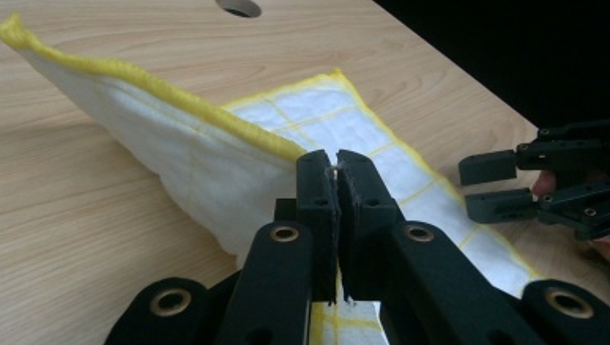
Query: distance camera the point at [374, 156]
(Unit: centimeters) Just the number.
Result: 27.3
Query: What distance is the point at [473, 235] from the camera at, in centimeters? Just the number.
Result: 25.4
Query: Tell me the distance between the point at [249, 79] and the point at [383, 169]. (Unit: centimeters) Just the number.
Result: 13.2
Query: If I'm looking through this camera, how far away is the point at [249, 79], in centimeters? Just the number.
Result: 28.4
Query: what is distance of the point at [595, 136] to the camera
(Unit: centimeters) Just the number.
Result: 23.9
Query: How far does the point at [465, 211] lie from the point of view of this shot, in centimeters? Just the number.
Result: 26.8
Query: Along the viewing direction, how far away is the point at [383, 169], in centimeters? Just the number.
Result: 26.7
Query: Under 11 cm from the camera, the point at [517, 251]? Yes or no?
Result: No
